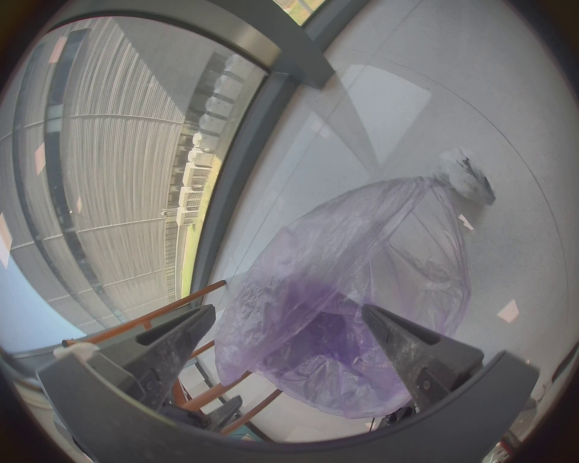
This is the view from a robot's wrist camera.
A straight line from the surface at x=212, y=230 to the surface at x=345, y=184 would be fifty centimetres long.
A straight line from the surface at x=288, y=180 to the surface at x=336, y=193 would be thirteen centimetres long.
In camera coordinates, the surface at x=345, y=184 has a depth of thirty-one centimetres.
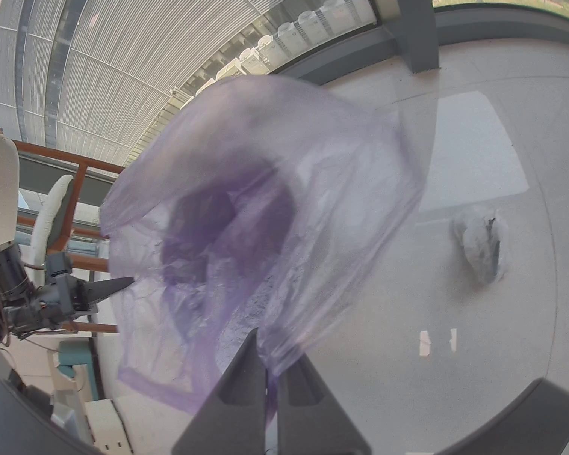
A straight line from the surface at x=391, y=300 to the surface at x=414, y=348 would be nine centimetres long.
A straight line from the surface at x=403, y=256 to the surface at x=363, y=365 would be twenty centimetres long.
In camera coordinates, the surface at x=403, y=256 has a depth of twenty-nine centimetres.
